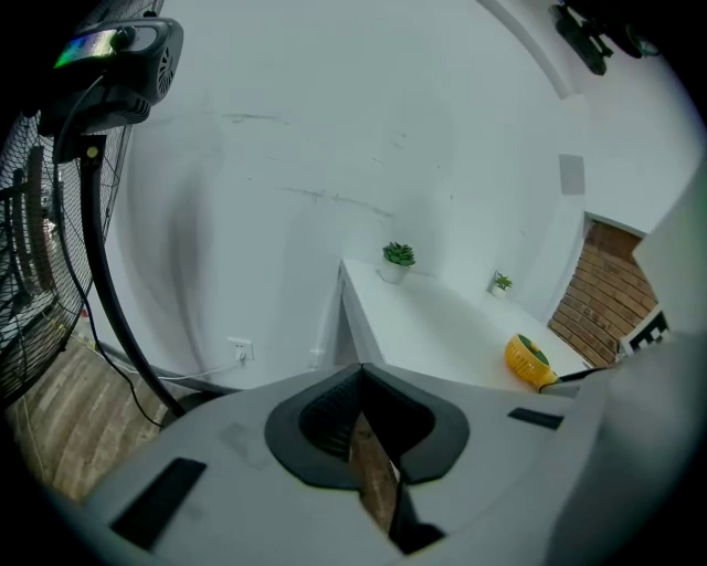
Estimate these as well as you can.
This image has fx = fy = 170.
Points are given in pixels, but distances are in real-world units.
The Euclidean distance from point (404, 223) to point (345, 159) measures 214 mm.
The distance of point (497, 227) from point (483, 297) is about 269 mm.
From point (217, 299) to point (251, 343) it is 178 mm.
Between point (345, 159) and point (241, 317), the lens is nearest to point (345, 159).
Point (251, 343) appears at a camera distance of 470 mm.
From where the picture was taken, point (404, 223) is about 414 mm away.
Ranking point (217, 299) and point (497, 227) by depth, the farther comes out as point (497, 227).
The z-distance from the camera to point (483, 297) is 493 mm.
